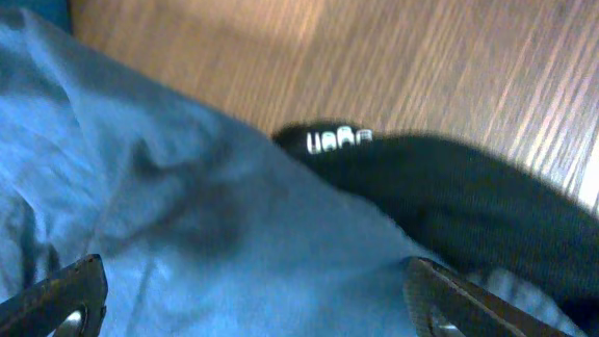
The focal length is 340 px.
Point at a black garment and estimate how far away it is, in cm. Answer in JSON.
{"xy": [472, 208], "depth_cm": 13.7}
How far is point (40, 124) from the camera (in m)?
0.19
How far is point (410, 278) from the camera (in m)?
0.09
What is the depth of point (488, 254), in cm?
13.4
